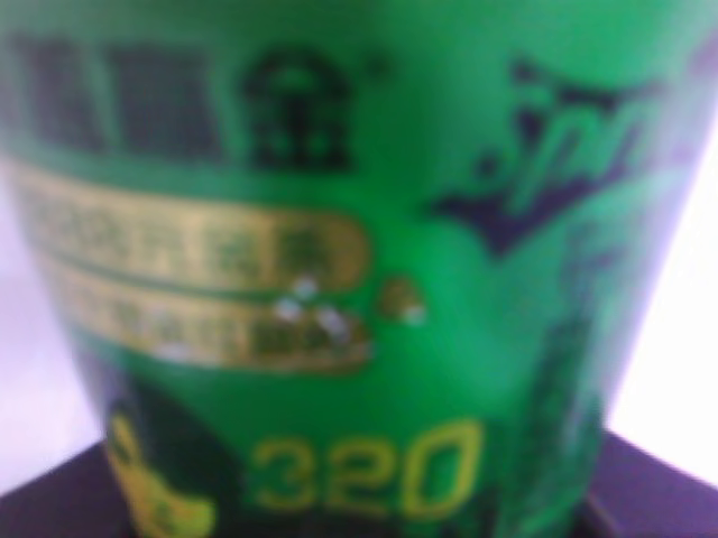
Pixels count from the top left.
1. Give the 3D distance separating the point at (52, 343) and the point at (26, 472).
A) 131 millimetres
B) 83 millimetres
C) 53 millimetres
C) 53 millimetres
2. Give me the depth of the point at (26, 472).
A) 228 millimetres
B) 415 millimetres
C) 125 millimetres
A) 228 millimetres
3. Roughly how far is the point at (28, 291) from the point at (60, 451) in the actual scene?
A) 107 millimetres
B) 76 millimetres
B) 76 millimetres
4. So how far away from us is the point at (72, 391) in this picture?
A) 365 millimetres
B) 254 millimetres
B) 254 millimetres
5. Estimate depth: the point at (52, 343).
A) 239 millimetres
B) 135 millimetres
A) 239 millimetres
